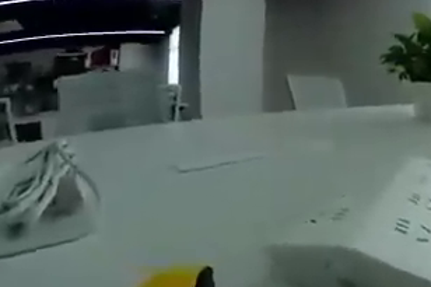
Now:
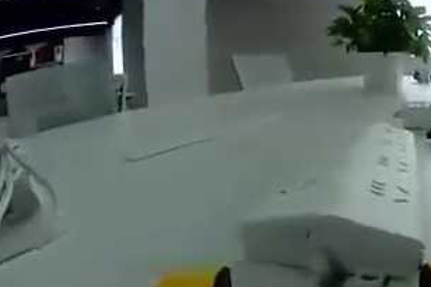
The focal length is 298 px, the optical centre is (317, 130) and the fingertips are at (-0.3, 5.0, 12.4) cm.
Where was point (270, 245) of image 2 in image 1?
[291, 271]
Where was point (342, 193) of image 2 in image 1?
[366, 228]
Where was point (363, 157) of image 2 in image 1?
[395, 192]
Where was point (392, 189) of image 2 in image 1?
[416, 228]
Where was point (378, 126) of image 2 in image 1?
[418, 161]
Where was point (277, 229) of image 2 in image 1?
[299, 256]
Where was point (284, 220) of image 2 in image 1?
[307, 249]
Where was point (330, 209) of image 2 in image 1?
[353, 242]
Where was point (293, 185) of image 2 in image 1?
[324, 215]
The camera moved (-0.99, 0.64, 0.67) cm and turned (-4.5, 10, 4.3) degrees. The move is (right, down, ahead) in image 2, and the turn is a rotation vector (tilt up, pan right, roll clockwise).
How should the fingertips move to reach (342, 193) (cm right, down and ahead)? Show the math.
In image 1: (366, 228)
Lens distortion: too large to triangulate
Estimated depth ≈ 14.4 cm
Right of the camera = (x − centre x) × depth / focal length = (342 − 317) × 14.4 / 298 = 1.2 cm
Down from the camera = (y − centre y) × depth / focal length = (193 − 130) × 14.4 / 298 = 3.0 cm
From the fingertips = (right, down, depth) − fingertips = (1.2, 3.0, 14.4) − (-0.3, 5.0, 12.4) = (1.5, -2.0, 2.0) cm
Between the fingers? no
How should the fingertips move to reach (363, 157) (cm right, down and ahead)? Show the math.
In image 1: (395, 192)
Lens distortion: too large to triangulate
Estimated depth ≈ 19.4 cm
Right of the camera = (x − centre x) × depth / focal length = (363 − 317) × 19.4 / 298 = 3.0 cm
Down from the camera = (y − centre y) × depth / focal length = (157 − 130) × 19.4 / 298 = 1.8 cm
From the fingertips = (right, down, depth) − fingertips = (3.0, 1.8, 19.4) − (-0.3, 5.0, 12.4) = (3.3, -3.2, 7.0) cm
Between the fingers? no
